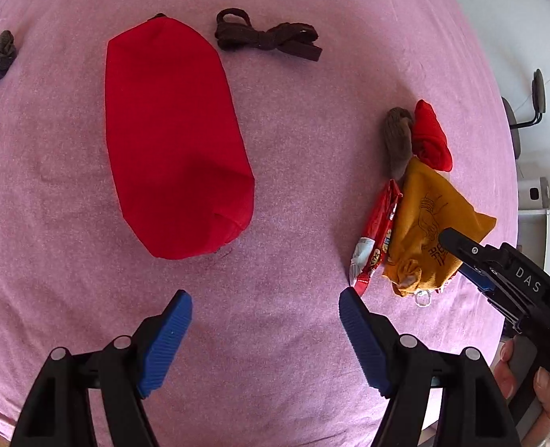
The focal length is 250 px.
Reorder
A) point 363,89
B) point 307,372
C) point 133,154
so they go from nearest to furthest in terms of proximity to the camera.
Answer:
point 133,154 < point 307,372 < point 363,89

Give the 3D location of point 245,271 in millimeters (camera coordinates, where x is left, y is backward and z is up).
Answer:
(23, -189, -37)

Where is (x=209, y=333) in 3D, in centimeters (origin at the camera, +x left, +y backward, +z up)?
(5.2, -18.0, -8.9)

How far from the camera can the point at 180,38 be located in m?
0.140

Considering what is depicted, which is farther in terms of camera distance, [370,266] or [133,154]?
[370,266]

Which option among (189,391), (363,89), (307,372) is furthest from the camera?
(363,89)

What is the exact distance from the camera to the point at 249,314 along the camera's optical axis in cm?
18.9

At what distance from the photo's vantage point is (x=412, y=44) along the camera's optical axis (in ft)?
0.881

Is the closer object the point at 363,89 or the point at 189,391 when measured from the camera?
the point at 189,391

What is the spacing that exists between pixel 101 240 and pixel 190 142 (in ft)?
0.339

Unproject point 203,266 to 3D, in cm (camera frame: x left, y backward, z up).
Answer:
(5.4, -17.9, -3.2)

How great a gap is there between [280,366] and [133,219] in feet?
0.571

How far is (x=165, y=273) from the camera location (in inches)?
6.70

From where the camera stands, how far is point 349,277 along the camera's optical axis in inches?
8.56

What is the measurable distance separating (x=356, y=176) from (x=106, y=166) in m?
0.218

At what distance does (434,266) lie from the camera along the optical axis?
0.604 ft

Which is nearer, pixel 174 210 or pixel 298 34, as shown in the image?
pixel 174 210

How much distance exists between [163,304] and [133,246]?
0.051 meters

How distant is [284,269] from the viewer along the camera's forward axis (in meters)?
0.199

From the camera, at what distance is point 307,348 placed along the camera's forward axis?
0.673 feet

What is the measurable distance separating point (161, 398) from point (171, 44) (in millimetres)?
297

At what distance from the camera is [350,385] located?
0.721 feet

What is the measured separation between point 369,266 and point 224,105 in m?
0.168
